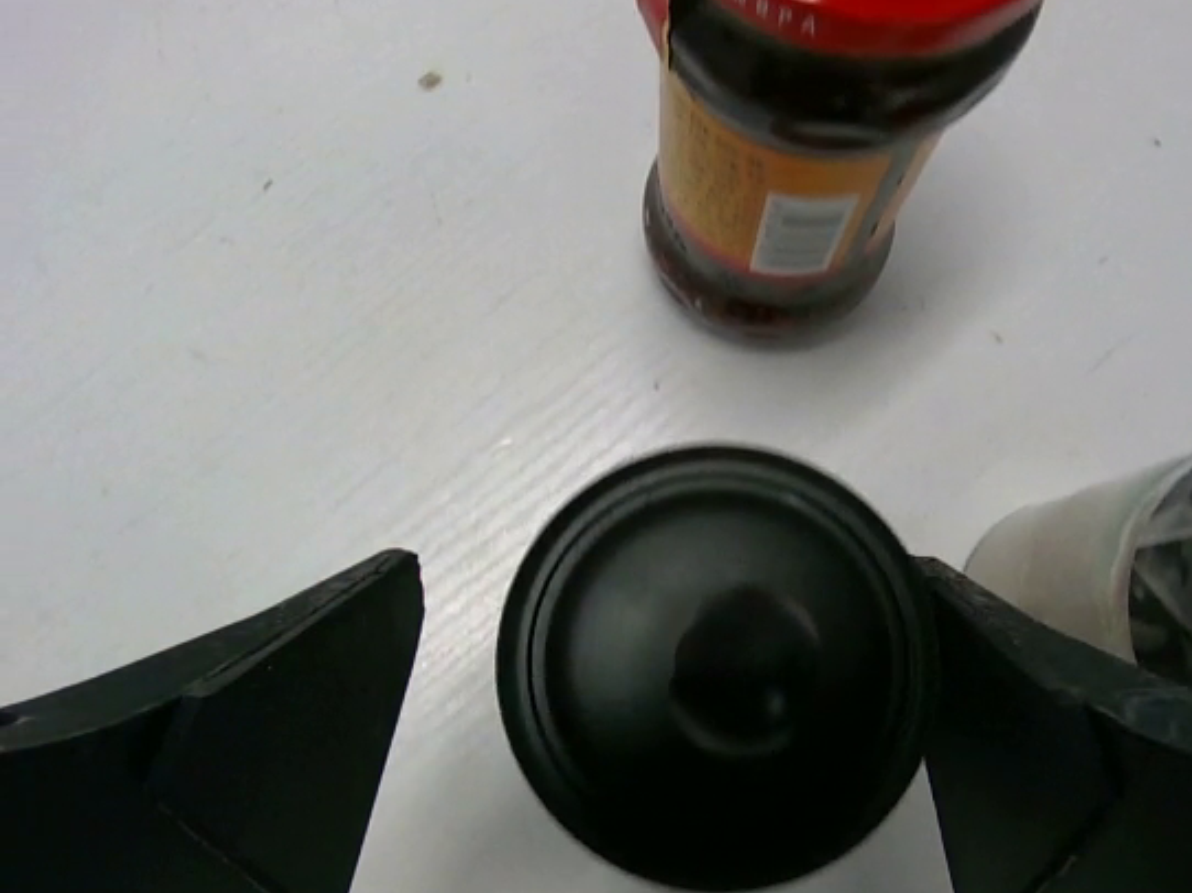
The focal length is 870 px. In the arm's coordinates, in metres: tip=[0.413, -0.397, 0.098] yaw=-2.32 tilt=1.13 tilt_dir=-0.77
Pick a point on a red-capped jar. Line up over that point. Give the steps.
Red-capped jar: at (823, 58)
Going straight down, the gripper lands at: (656, 571)
Gap right in the image ≈ 0.021 m
Gap up in the image ≈ 0.065 m
Image right, in the arm's axes = (cos(yaw), sin(yaw)) = (cos(-2.32), sin(-2.32)) = (-0.681, -0.732)
Image up, in the arm's axes = (-sin(yaw), cos(yaw)) = (0.732, -0.681)
Move = gap right × image right + gap up × image up = 0.021 × (-0.681, -0.732) + 0.065 × (0.732, -0.681) = (0.033, -0.060) m
Target = tip + move = (0.413, -0.397) + (0.033, -0.060) = (0.446, -0.457) m
Distance to move = √(0.033² + (-0.060)²) = 0.068 m
Lined up to begin with (within 0.02 m)? 0.068 ≥ 0.02, so no
